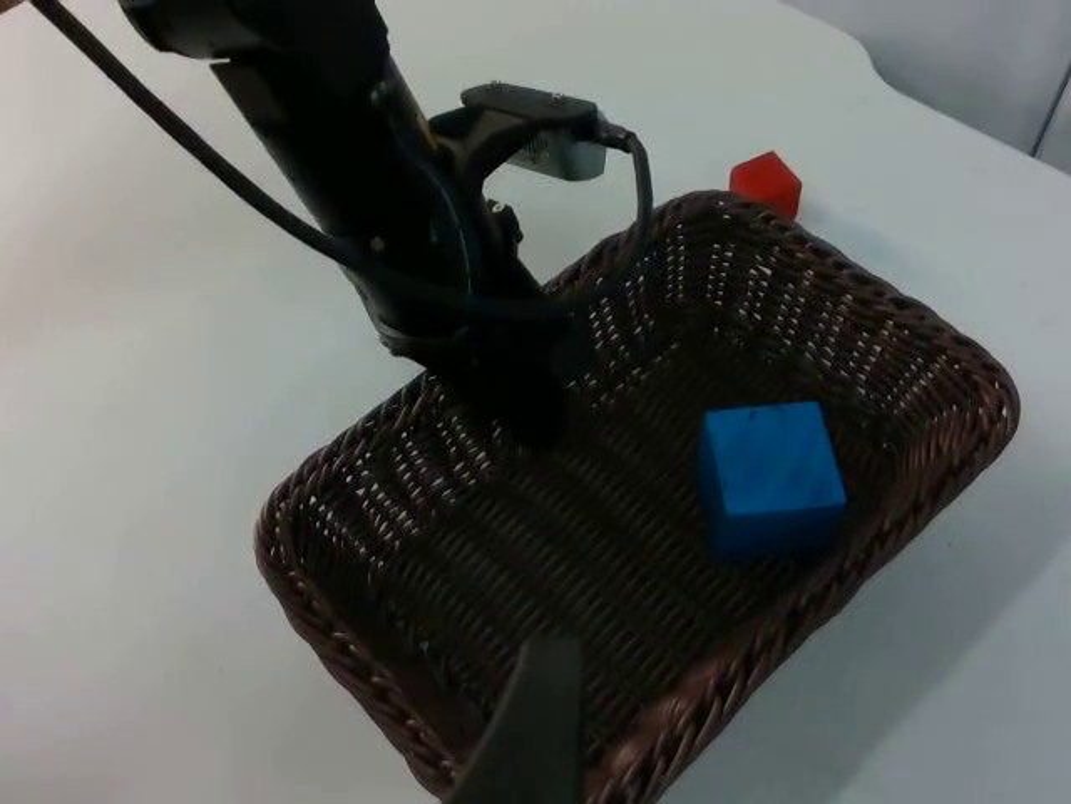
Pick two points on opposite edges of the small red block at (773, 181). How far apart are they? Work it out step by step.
Real size ≈ 3.8 cm
Edges: (738, 165), (800, 193)
Size in pixels = √((800 − 738)² + (193 − 165)²) = 68 px
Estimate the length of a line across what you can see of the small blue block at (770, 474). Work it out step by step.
Real size ≈ 6.5 cm
Edges: (765, 408), (778, 554)
Size in pixels = √((778 − 765)² + (554 − 408)²) = 147 px
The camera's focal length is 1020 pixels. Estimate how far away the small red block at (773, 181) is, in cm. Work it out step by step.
Distance from the camera = focal length × real size / size in pixels = 1020 × 3.8 / 68 = 57.0 cm
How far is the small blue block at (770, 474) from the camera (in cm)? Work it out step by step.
Distance from the camera = focal length × real size / size in pixels = 1020 × 6.5 / 147 = 45.1 cm
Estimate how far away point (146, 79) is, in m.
0.682
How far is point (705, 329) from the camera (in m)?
0.530
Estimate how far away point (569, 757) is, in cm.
8.5
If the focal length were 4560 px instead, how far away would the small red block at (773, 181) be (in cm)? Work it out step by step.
Distance from the camera = focal length × real size / size in pixels = 4560 × 3.8 / 68 = 254.8 cm
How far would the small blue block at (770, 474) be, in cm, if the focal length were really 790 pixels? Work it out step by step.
Distance from the camera = focal length × real size / size in pixels = 790 × 6.5 / 147 = 34.9 cm
